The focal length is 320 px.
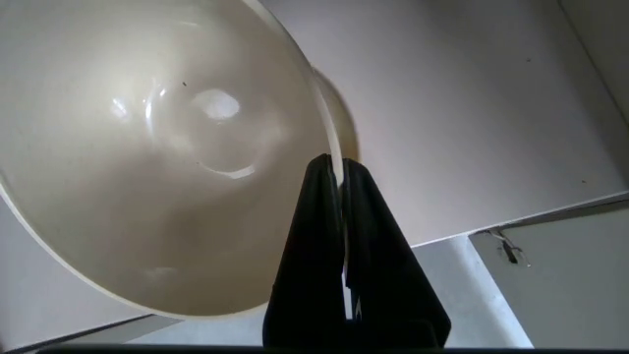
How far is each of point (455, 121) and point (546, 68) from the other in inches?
3.24

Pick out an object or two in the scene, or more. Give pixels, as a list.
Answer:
- bowl (168,128)

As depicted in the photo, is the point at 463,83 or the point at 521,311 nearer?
the point at 463,83

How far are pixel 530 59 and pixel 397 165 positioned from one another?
5.00 inches

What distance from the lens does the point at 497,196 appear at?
0.682 ft

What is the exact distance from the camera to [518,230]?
321mm

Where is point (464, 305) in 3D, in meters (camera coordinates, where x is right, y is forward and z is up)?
(0.268, 0.562, -0.229)

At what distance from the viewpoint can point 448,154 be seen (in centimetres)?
21.7

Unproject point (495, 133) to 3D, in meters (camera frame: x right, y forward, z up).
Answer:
(0.125, 0.218, 0.029)

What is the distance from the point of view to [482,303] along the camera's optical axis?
0.558 meters

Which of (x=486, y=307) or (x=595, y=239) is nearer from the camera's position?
(x=595, y=239)

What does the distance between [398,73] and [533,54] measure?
0.098 meters

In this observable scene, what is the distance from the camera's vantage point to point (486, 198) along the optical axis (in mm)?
208

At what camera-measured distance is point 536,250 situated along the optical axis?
301 mm

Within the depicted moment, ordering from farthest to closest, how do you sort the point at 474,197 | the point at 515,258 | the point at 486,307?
the point at 486,307
the point at 515,258
the point at 474,197

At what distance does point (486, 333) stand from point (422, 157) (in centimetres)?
48.3

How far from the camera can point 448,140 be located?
0.719ft

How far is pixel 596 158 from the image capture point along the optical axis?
217 mm
